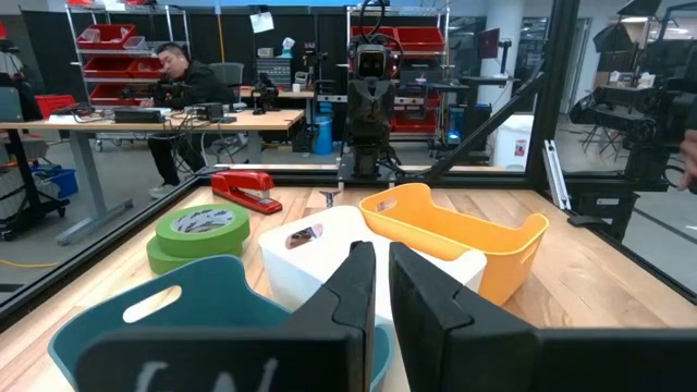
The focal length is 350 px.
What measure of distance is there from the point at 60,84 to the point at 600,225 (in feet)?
19.066

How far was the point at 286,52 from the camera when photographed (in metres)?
4.545

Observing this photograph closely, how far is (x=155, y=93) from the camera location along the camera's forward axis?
248.4 cm

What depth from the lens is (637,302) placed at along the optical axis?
394 mm

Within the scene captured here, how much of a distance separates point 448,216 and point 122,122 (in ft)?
7.209

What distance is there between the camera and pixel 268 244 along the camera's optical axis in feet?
1.190

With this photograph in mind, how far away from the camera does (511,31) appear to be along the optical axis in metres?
3.915

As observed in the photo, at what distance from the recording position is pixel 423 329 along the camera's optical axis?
7.3 centimetres

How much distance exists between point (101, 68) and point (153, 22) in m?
0.826

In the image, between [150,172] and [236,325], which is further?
[150,172]

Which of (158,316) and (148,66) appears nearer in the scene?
(158,316)

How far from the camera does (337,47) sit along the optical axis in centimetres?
445.9

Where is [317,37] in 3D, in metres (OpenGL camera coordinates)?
(-0.435, 2.064, -4.482)

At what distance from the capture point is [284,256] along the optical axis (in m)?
0.330

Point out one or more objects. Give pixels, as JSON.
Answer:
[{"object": "person", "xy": [180, 76]}]

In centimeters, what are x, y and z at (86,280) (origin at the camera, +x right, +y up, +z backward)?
(-33.0, -10.1, -43.4)

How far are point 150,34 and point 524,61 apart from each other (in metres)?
4.445

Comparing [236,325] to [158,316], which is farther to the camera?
[236,325]
